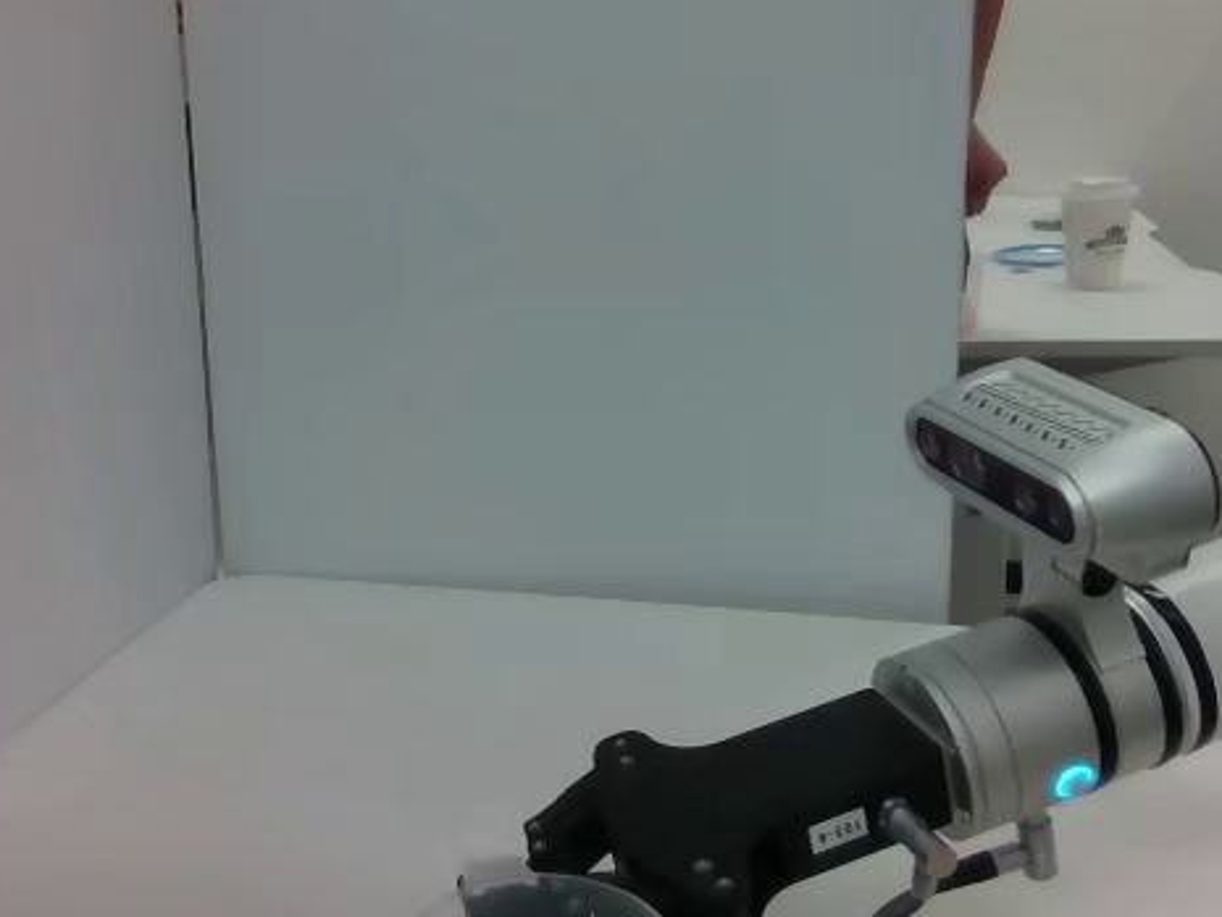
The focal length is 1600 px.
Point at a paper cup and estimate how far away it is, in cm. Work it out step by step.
Location: (1094, 229)
Endpoints: (1099, 179), (1099, 290)
Apparent span = 290 − 179 = 111 px
Physical span ≈ 12.7 cm
Distance from the camera = focal length × physical span ÷ apparent span = 1600 × 12.7 ÷ 111 = 183.1 cm
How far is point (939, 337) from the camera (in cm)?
77.6
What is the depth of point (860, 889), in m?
0.566
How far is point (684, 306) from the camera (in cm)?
80.3
